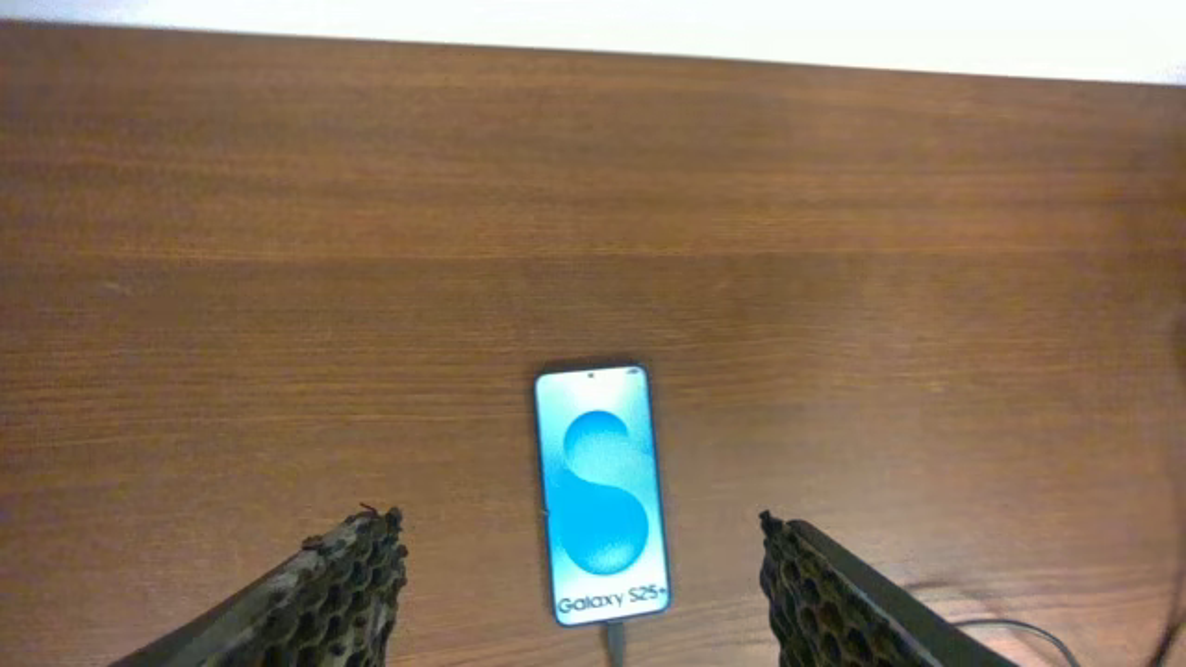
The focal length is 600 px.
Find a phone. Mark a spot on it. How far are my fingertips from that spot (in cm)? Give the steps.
Where the fingertips would meet: pixel (588, 547), depth ≈ 9.5 cm
Phone: pixel (599, 462), depth ≈ 38.3 cm
Forward = object depth - fingertip depth = 38.3 - 9.5 = 28.8 cm
Right of the fingertips ≈ 0.4 cm
Down from the fingertips ≈ 4.7 cm
Distance = √(forward² + right² + down²) = √(28.8² + 0.4² + 4.7²) = 29.2 cm
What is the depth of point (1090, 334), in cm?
47.7
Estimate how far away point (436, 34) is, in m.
0.399
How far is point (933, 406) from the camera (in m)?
0.443
